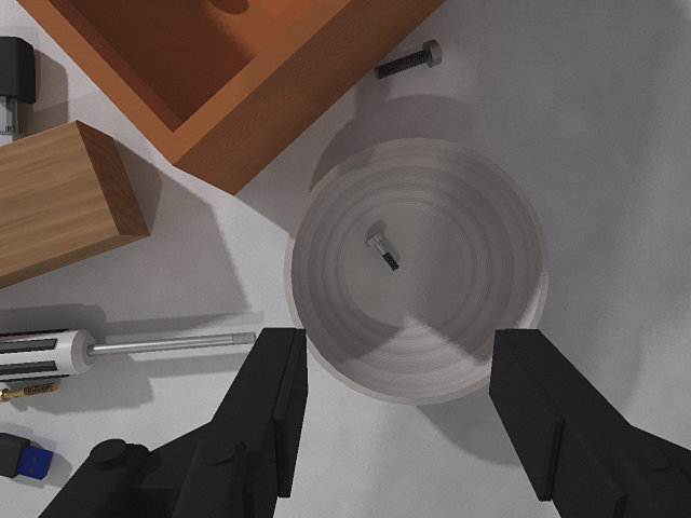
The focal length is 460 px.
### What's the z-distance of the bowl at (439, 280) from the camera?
Around 21.9 cm.

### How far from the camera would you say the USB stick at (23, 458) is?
Around 21.1 cm.

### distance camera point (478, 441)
Around 22.7 cm.

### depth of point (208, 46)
Around 21.0 cm.

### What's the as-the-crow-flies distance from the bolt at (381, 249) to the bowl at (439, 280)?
Around 3.3 cm.

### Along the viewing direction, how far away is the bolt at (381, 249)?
Around 21.0 cm.

